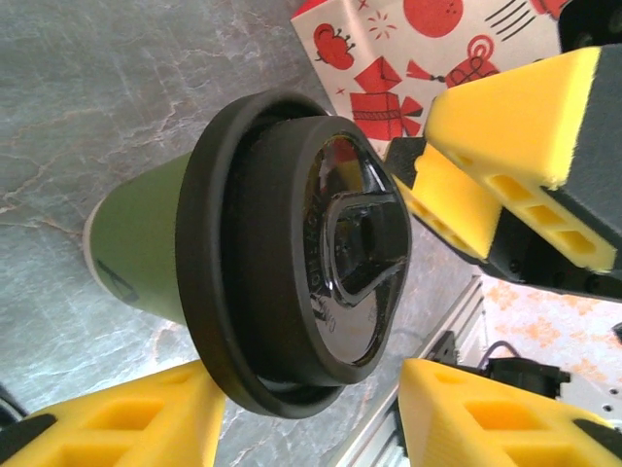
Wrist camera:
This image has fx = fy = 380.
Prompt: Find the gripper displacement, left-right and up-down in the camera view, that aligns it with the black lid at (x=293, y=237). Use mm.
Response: Left by 4 mm, up by 41 mm

